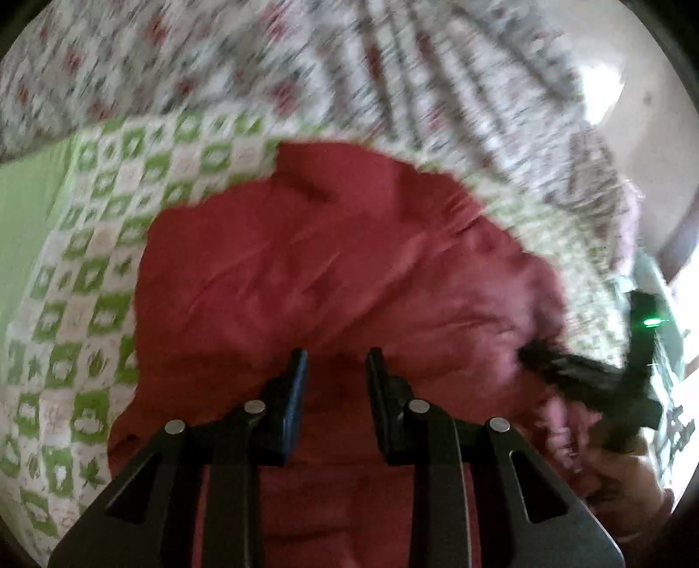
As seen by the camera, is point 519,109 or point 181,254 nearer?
point 181,254

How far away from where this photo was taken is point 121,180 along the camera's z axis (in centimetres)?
24.1

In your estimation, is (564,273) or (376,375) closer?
(376,375)

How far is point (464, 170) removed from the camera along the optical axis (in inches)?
16.01

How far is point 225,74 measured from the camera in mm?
231

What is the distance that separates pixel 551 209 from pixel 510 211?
0.826 feet

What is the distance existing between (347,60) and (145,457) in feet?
1.28

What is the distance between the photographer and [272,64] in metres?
0.23

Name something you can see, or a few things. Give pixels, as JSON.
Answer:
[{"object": "plain green sheet", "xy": [22, 210]}, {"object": "green-and-white patterned bedspread", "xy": [88, 289]}, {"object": "dark red puffer jacket", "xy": [332, 271]}]

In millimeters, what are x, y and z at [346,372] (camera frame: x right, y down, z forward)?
(6, 54, 163)

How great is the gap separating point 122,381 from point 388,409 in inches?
7.67

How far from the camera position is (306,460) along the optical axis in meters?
0.13

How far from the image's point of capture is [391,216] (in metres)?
0.24

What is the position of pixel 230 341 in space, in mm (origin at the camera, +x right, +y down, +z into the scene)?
(-63, 33, 150)

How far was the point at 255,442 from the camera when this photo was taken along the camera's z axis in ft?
0.22

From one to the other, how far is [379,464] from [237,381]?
100 millimetres

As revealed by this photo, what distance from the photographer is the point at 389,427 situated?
0.243 ft

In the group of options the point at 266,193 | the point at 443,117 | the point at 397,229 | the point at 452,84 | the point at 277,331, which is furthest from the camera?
the point at 443,117
